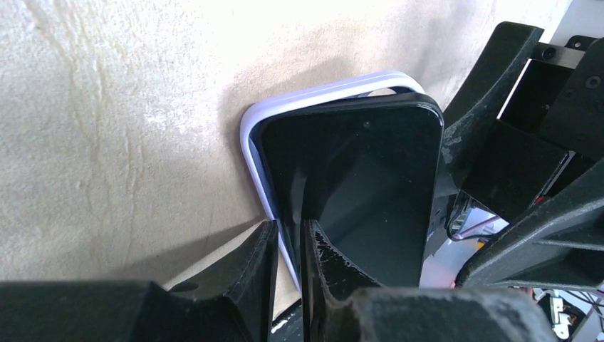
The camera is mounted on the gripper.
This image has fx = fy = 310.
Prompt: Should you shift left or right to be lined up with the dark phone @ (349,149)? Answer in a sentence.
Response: The answer is right.

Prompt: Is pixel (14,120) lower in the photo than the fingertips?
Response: No.

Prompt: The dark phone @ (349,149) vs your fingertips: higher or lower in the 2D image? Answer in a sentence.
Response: The dark phone @ (349,149) is higher in the 2D image.

